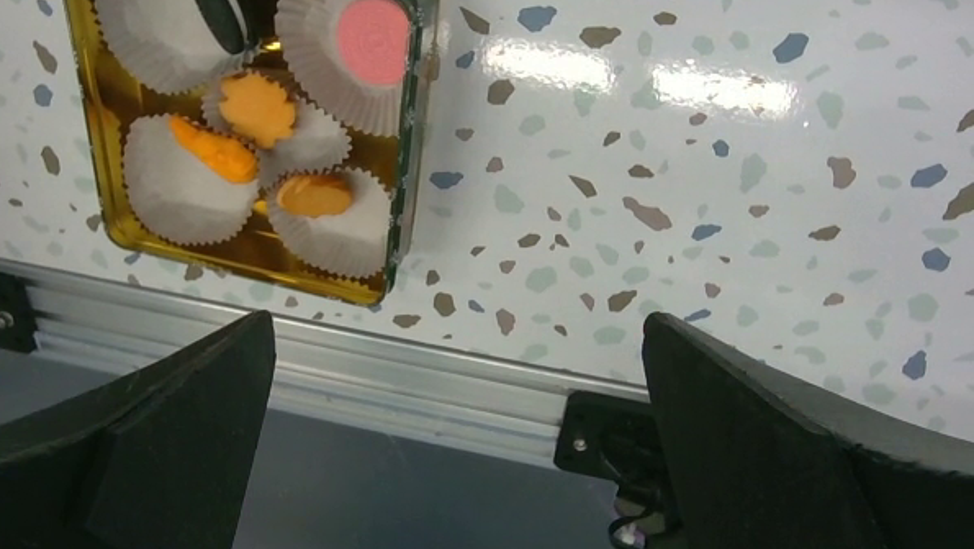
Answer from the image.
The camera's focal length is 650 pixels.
If you stood beside the camera facing the same way as the lens, which side is the paper cup at 182,200 on, right or left?
left
To approach the paper cup at 182,200 from its side facing toward the gripper, should you come in from the left or right, in the camera's view?
right
